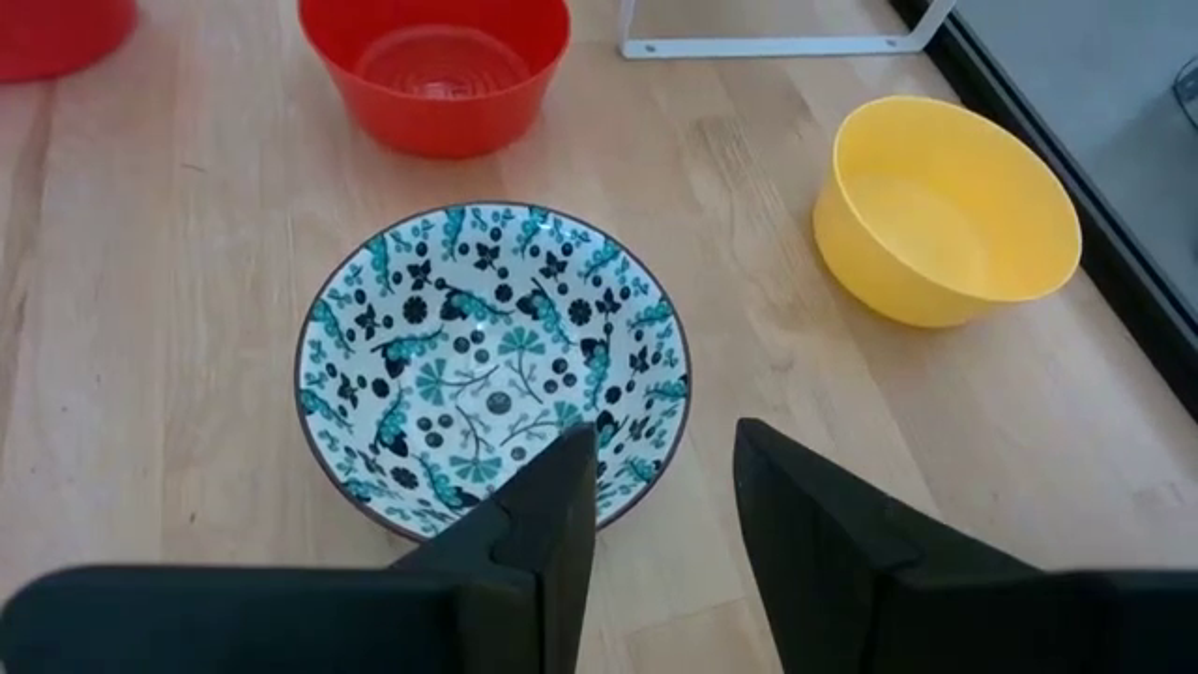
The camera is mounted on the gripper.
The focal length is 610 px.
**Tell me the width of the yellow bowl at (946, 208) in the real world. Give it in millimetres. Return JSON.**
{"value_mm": 116}

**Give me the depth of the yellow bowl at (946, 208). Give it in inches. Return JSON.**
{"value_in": 12.7}

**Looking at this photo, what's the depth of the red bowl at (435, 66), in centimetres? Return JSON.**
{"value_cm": 31.8}

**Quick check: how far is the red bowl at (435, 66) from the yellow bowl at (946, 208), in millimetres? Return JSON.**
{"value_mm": 282}

